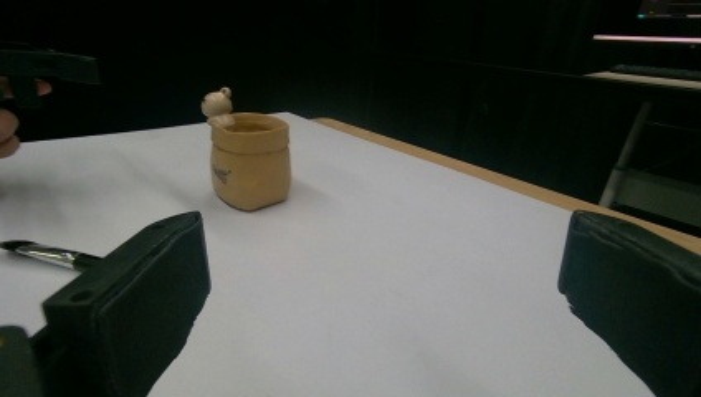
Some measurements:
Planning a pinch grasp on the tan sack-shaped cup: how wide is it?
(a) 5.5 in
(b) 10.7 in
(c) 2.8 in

c

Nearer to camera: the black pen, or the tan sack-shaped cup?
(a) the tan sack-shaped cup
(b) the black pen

b

